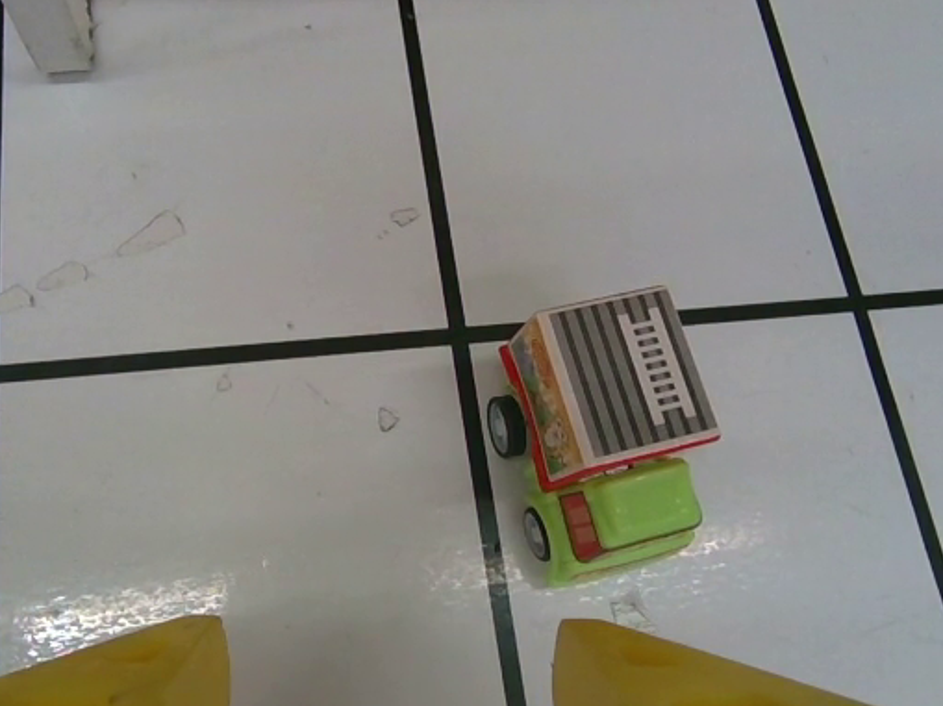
Find the left/right offset of the white shelf leg at (41, 2) relative to the tips of the gripper.

71 mm left

Relative to the claw's center line in the wrist camera, how far up or down is the white shelf leg at (41, 2)?

77 mm up

What depth does the camera see the white shelf leg at (41, 2) at?

148 mm

